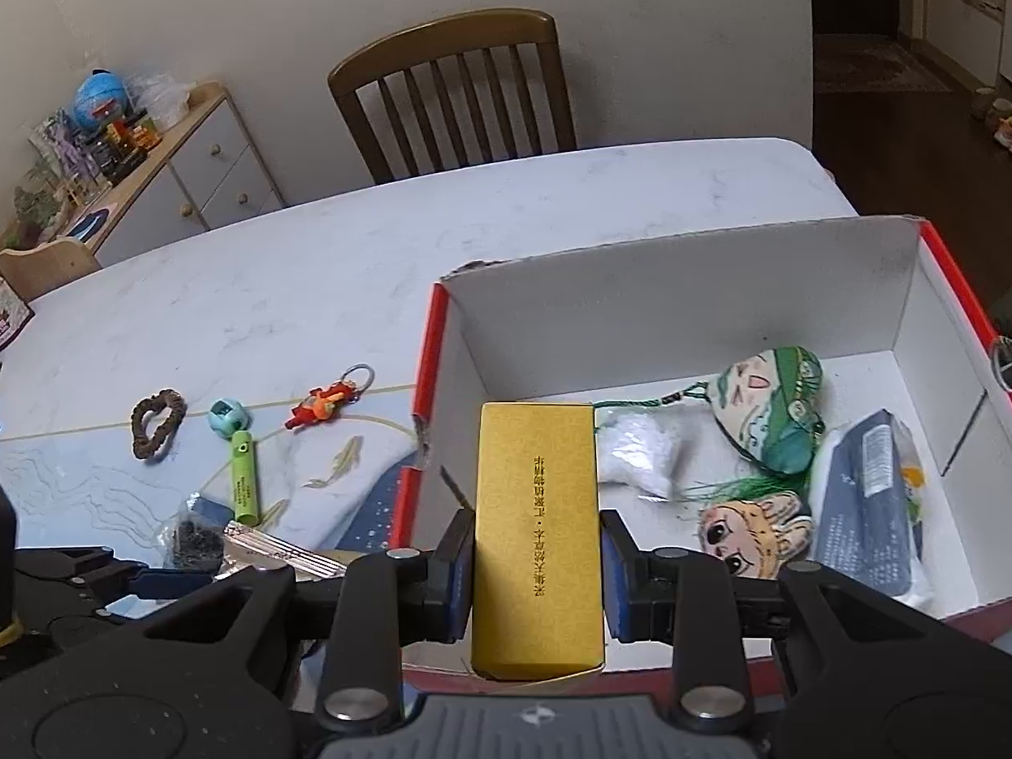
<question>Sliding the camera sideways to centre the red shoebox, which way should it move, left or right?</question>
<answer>right</answer>
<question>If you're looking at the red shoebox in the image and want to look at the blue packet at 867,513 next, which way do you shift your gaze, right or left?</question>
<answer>right</answer>
